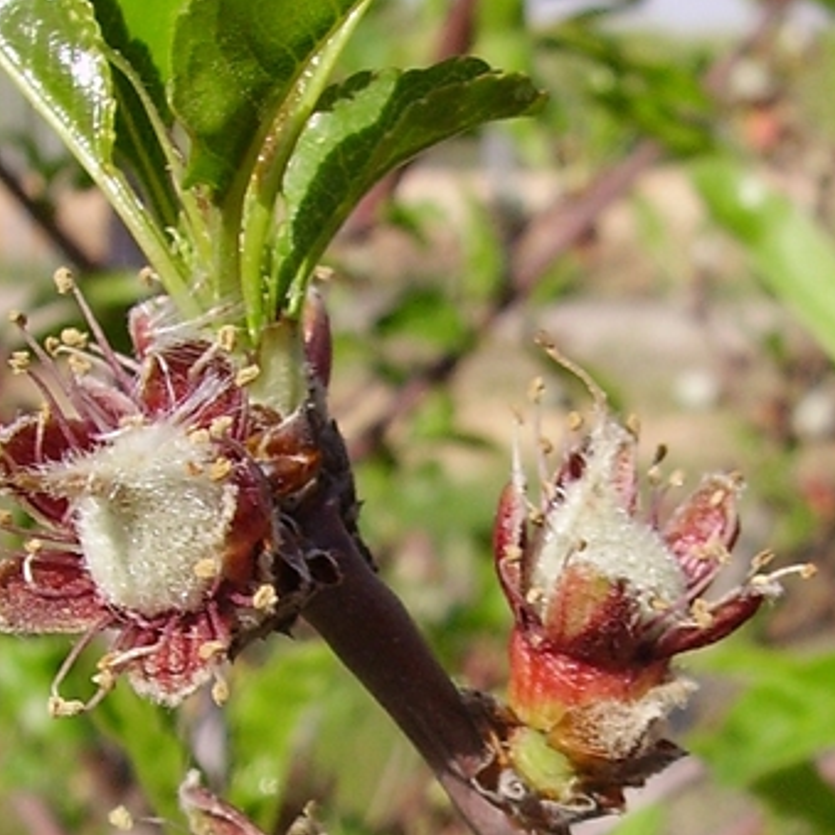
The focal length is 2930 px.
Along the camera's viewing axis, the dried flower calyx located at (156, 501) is 12 cm out.
